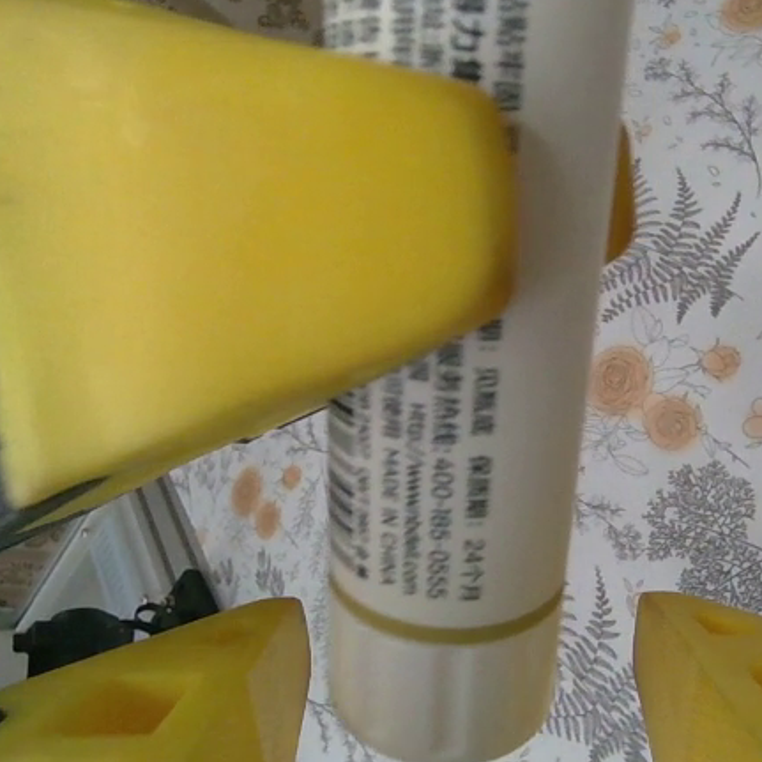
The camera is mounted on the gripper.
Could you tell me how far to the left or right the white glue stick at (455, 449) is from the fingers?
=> 2 millimeters left
